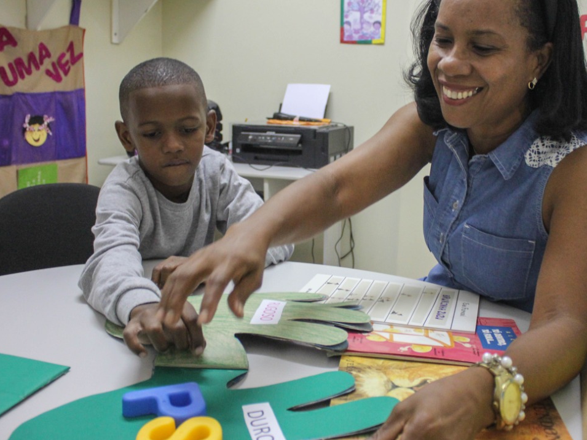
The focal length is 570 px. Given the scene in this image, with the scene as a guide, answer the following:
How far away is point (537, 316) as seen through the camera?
790 mm

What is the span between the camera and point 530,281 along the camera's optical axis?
0.98 meters

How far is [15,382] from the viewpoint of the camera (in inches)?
29.7

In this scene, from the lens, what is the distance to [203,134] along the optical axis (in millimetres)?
1309

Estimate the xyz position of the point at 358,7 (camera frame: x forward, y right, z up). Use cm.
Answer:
(284, 33, 107)

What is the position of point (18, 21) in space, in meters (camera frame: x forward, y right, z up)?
(2.40, -1.12, 0.81)

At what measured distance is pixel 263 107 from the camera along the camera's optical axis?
10.4 ft

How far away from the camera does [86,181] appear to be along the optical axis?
2783 millimetres

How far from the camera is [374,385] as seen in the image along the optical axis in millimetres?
725

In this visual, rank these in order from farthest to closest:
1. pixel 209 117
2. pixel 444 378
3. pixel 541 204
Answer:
pixel 209 117 > pixel 541 204 > pixel 444 378

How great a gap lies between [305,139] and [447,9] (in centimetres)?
173

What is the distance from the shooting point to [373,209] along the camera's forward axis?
3005 mm

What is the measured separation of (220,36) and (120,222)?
224cm

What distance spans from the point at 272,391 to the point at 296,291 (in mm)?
379

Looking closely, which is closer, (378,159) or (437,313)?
(437,313)

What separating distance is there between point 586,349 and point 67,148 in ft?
7.97

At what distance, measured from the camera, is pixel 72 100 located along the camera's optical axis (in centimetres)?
264

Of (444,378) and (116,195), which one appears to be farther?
(116,195)

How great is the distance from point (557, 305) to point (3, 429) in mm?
706

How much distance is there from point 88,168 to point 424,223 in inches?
82.5

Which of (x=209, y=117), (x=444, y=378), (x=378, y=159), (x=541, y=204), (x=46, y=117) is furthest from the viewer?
(x=46, y=117)

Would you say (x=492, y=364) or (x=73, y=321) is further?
(x=73, y=321)

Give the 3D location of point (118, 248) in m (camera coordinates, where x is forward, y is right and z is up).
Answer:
(1.08, -0.32, -0.05)
